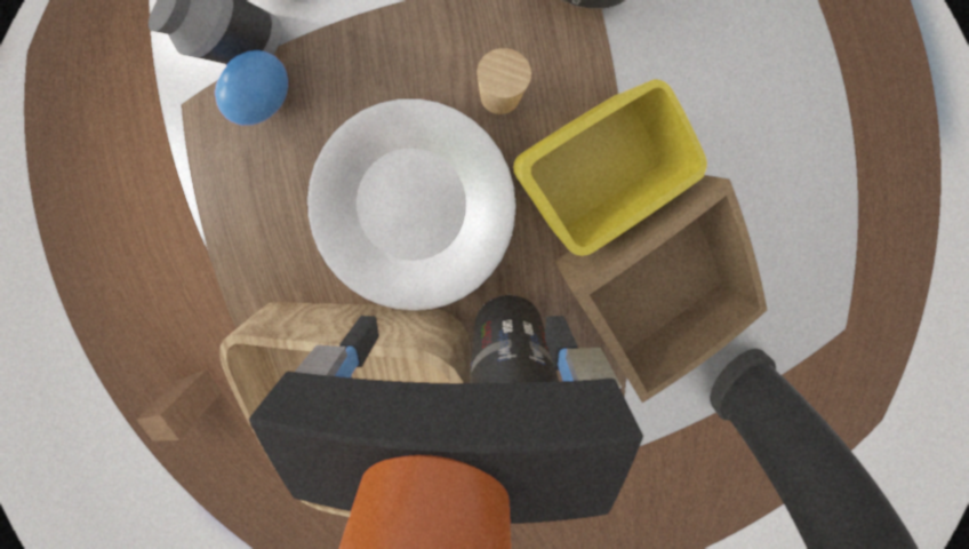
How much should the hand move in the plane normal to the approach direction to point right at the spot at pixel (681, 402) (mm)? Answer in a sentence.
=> Relative to where the gripper currently aims, the spot at pixel (681, 402) lies 225mm to the right and 146mm down.
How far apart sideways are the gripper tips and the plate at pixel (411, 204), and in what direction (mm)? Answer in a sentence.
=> To line the gripper up with the plate, it needs to move 40mm to the left.
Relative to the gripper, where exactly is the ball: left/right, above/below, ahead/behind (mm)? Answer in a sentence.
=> Seen from the gripper's frame, the fingertips reach the ball by moving 140mm to the left, 145mm up and 34mm forward.
